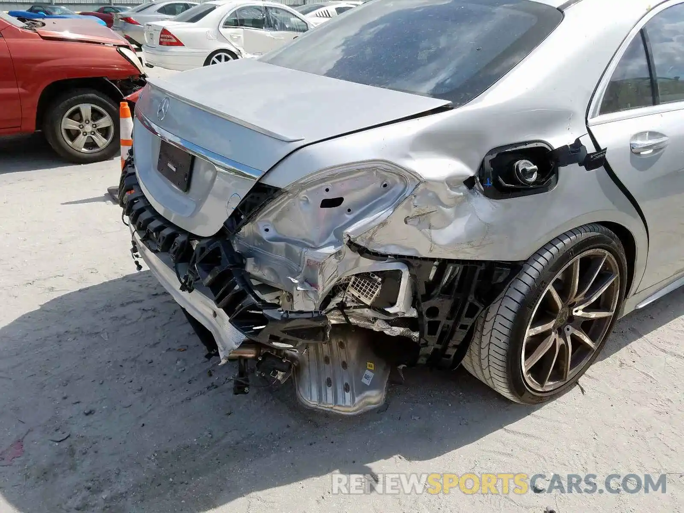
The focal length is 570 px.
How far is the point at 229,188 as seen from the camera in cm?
213

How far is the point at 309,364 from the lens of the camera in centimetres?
266

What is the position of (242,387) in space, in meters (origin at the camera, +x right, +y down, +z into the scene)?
(-0.42, 0.54, 2.38)

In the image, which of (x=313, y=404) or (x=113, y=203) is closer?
(x=313, y=404)

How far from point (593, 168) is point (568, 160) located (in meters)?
0.16

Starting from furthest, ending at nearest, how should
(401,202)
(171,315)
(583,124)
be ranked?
(171,315) > (583,124) > (401,202)

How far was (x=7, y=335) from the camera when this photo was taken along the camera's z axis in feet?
10.4

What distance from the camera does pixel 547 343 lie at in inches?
105

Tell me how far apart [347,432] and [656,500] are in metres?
1.32

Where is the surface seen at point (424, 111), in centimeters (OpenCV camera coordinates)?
(31, -54, 214)

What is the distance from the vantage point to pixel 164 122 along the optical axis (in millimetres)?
2557

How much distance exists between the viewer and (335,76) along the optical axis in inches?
104

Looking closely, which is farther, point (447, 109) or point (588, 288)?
point (588, 288)

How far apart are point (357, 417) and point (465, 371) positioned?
0.70 metres

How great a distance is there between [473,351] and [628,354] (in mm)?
1254

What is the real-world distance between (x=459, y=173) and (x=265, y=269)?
793mm

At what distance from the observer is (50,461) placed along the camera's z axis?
2.39 meters

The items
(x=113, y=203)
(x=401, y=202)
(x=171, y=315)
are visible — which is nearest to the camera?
(x=401, y=202)

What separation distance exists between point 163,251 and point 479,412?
5.51 feet

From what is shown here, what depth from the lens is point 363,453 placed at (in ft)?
8.28

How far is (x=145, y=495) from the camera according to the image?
89.4 inches

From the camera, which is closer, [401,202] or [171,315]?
[401,202]

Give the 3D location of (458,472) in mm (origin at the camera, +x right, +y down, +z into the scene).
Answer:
(500, 932, 2465)
